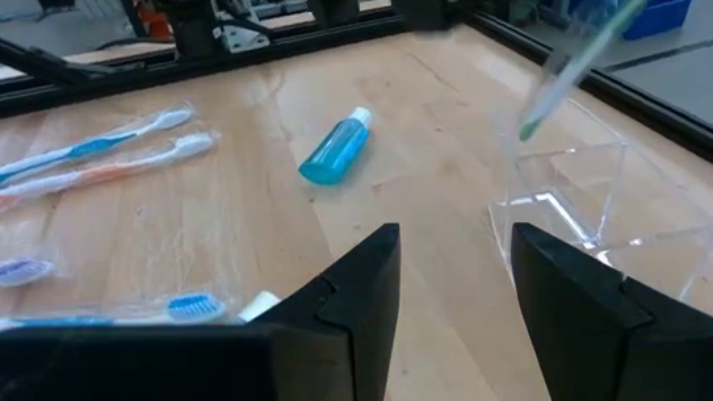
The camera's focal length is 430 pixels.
Prompt: How far are the fingers' ends from the toothbrush @ [92, 146]?
Response: Roughly 424 mm.

Prompt: remaining end effector advance to the small blue bottle?
Response: The small blue bottle: 216 mm.

Prompt: can u tell if the small blue bottle is left or right of gripper
Response: Left, I think.

